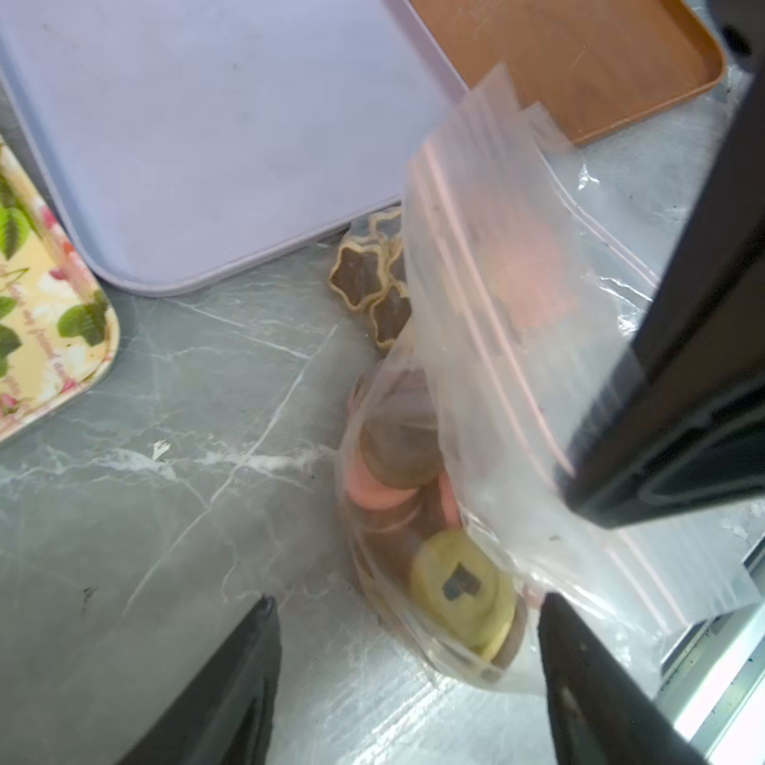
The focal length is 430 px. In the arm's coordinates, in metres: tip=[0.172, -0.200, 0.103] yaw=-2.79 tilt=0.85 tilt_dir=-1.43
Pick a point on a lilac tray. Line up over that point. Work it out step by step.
Lilac tray: at (224, 125)
Spot straight below the gripper: (366, 585)
Gap right in the image ≈ -0.083 m
Gap up in the image ≈ 0.210 m
Image right, in the arm's axes = (cos(yaw), sin(yaw)) = (cos(-2.79), sin(-2.79)) = (-0.939, -0.344)
Image up, in the arm's axes = (-sin(yaw), cos(yaw)) = (0.344, -0.939)
Move = gap right · image right + gap up · image up = -0.083 · (-0.939, -0.344) + 0.210 · (0.344, -0.939) = (0.150, -0.169) m
New position = tip + move = (0.172, -0.200) + (0.150, -0.169) = (0.322, -0.369) m
Distance to move = √(0.150² + (-0.169)²) = 0.226 m
Lined up before moving (within 0.02 m)? 0.226 ≥ 0.02, so no
